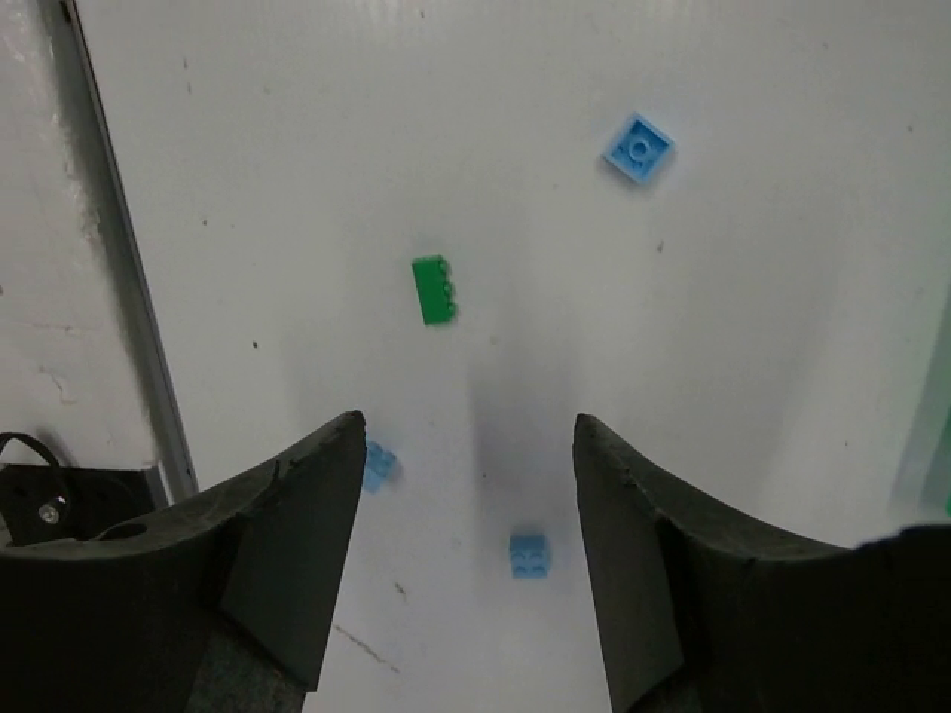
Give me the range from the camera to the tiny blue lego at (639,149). 7.2 inches
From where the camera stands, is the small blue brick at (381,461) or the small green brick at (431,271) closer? the small green brick
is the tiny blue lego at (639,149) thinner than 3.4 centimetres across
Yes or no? yes
